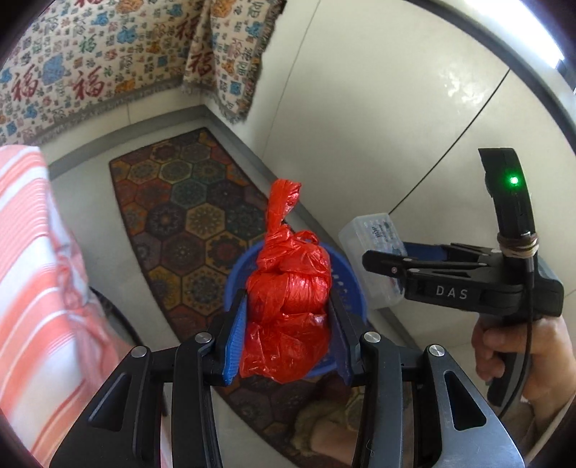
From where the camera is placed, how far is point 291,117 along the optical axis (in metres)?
0.527

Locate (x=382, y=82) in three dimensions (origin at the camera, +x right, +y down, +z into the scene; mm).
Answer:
(181, -298, 318)

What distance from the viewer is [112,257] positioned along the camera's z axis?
19.51 inches

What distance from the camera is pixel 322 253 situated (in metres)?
0.117

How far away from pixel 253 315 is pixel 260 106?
2.168ft

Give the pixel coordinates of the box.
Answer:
(374, 238)

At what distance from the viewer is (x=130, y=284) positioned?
48.1 centimetres

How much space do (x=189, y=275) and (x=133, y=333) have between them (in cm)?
22.3

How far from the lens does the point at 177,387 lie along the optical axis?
49mm

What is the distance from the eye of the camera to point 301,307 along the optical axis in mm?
102

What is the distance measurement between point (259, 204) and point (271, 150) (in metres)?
0.182

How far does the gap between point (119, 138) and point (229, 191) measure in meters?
0.521

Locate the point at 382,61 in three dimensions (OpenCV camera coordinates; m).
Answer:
(0.179, -0.335, 0.290)

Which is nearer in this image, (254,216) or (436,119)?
(436,119)

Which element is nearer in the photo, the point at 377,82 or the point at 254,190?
the point at 377,82

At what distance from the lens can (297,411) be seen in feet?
1.447

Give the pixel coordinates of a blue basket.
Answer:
[351, 277]

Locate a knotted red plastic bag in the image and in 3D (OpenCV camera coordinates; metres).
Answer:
(288, 306), at (0.001, 0.031, 0.100)

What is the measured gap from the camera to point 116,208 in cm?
56.9

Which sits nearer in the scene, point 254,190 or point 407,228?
point 407,228
